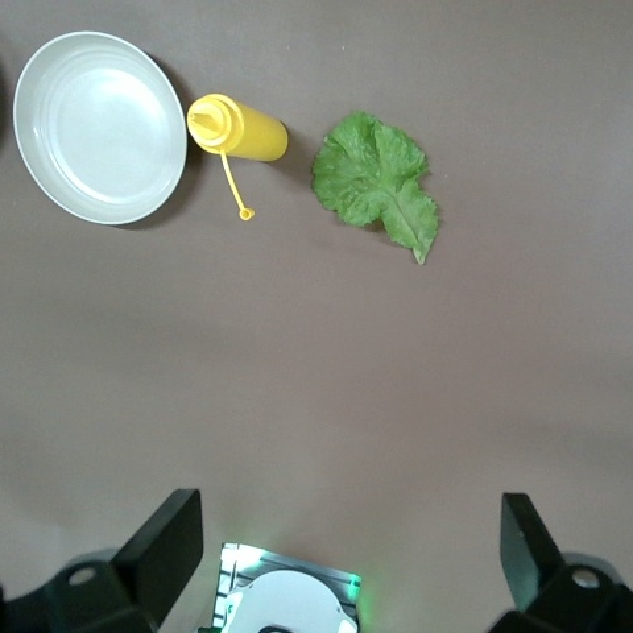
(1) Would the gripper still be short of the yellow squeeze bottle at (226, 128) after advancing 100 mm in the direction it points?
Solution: yes
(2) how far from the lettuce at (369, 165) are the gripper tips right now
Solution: Distance is 44.1 cm.
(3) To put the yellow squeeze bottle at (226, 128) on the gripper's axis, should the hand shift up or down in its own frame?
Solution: The gripper should go up.
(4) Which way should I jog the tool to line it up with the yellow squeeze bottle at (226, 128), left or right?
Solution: That's left.
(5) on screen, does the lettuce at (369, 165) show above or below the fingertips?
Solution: In the photo, the lettuce at (369, 165) is above the fingertips.
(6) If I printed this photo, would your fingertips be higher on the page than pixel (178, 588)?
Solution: Yes.
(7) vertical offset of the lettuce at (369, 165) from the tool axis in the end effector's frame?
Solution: The gripper should go 17.8 cm up.
